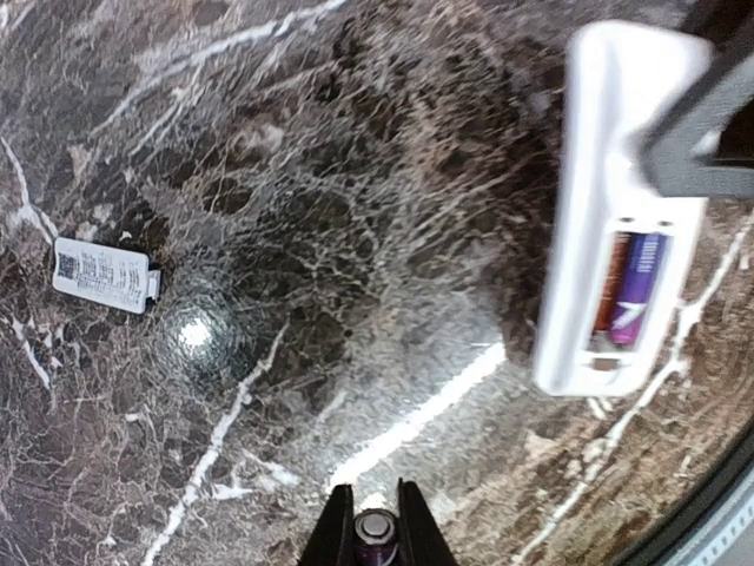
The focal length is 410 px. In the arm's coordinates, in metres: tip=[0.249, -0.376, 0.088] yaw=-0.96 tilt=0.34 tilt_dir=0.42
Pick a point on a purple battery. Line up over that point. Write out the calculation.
Purple battery: at (648, 247)
Where the gripper would land: (376, 499)
Offset right in the picture ≈ 0.087 m
Offset up in the picture ≈ 0.062 m
Picture right, in the arm's axes = (cos(yaw), sin(yaw)) = (cos(-0.96), sin(-0.96)) = (0.574, -0.819)
Picture up, in the arm's axes = (-sin(yaw), cos(yaw)) = (0.819, 0.574)
Move = offset right × picture right + offset up × picture up = 0.087 × (0.574, -0.819) + 0.062 × (0.819, 0.574) = (0.101, -0.036) m
New position = tip + move = (0.249, -0.376) + (0.101, -0.036) = (0.350, -0.412) m
Length of the move = √(0.101² + (-0.036)²) = 0.107 m
Already lined up (within 0.02 m)? 0.107 ≥ 0.02, so no
